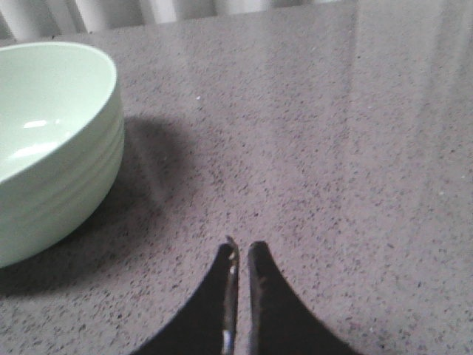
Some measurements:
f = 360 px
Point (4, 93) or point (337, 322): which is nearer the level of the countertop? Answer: point (337, 322)
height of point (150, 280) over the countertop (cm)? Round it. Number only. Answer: 0
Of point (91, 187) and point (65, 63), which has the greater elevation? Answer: point (65, 63)
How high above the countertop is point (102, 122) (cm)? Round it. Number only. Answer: 9
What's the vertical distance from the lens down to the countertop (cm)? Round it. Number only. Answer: 20
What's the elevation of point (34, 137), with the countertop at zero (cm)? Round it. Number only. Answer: 3
